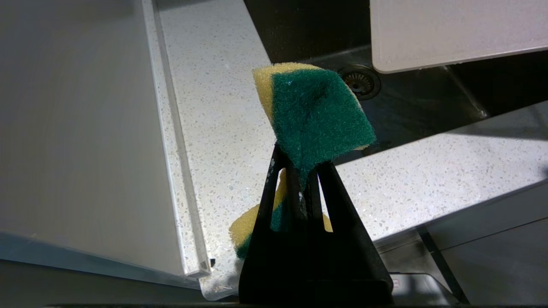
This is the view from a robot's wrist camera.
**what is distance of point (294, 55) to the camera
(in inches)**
28.2 in

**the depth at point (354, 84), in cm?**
71.5 cm

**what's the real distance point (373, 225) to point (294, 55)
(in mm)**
537 mm

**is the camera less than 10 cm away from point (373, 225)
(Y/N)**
N

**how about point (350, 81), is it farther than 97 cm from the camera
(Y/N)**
N

